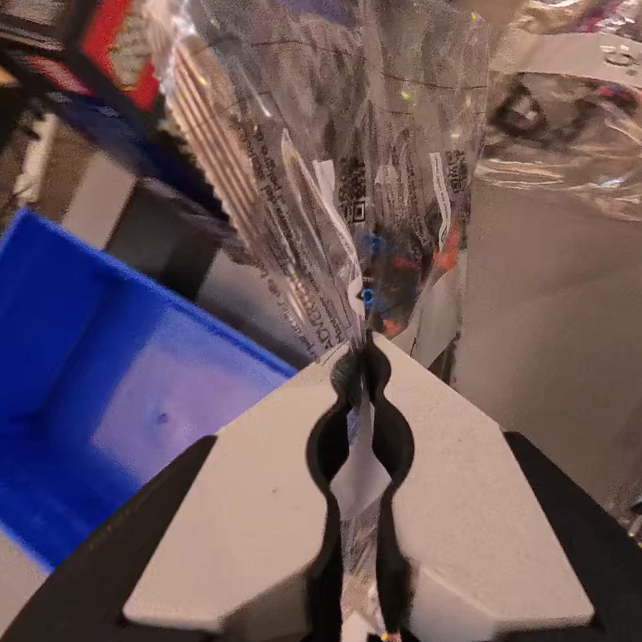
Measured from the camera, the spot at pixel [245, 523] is 7.4 cm away.
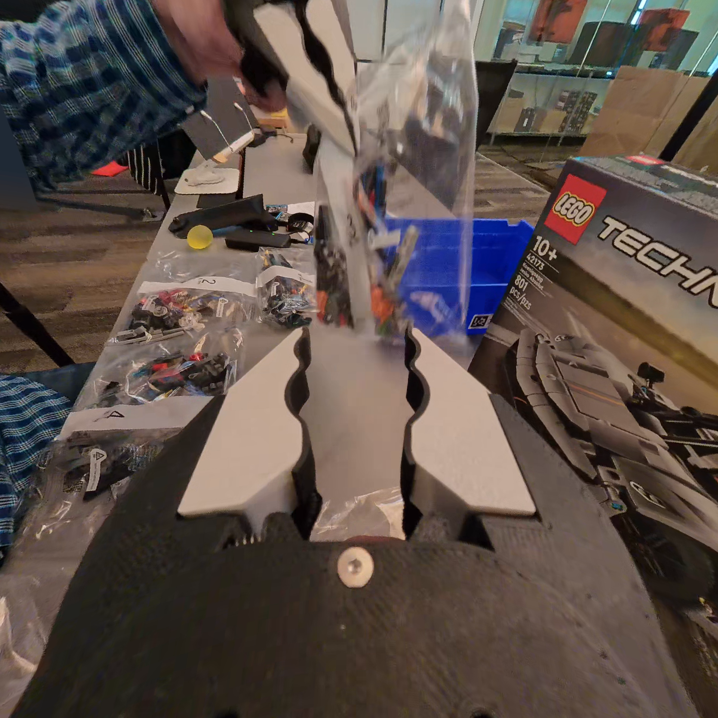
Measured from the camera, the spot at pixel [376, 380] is 40.5 cm away.
